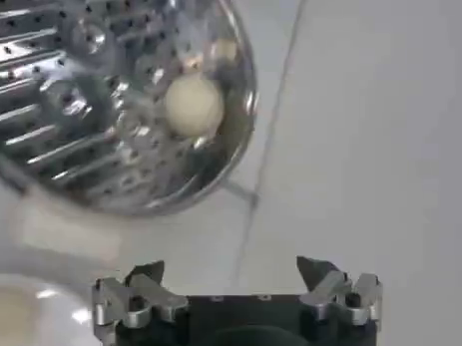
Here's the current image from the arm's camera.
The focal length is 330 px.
The pale round bun located at (194, 102) is approximately 6.6 cm in width.
The estimated depth of the pale round bun located at (194, 102) from the camera is 36.6 cm.
